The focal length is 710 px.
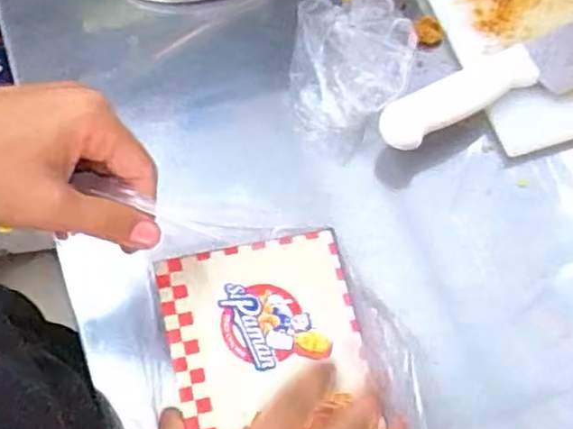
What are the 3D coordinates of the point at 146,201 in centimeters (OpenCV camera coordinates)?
(-7.3, -0.7, 37.5)

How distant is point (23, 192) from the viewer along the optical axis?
1.084ft

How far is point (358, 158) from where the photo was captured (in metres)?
0.554

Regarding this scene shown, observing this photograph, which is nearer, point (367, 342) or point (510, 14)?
point (367, 342)

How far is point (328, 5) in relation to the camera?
0.573m

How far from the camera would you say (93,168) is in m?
0.372

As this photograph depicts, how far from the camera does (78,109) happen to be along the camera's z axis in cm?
35.0

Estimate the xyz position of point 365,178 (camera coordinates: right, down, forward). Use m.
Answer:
(0.062, -0.028, 0.555)

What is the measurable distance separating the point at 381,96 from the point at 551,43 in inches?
5.68

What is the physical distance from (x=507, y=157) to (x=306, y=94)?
6.25 inches

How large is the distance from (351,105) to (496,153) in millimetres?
116

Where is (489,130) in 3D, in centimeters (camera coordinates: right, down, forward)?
(15.3, -6.4, 53.1)

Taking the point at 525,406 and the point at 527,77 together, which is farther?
the point at 527,77

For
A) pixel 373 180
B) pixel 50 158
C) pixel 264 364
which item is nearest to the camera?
pixel 50 158

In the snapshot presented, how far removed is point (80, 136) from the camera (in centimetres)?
34.4

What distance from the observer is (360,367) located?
0.406 metres

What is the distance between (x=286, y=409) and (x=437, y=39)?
1.126 feet

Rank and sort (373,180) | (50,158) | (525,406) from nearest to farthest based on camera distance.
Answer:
1. (50,158)
2. (525,406)
3. (373,180)

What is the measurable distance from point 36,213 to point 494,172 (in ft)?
1.097

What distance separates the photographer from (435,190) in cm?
54.1

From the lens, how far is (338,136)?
1.808ft

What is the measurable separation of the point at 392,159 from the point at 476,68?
0.092m

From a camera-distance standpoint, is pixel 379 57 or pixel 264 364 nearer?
pixel 264 364
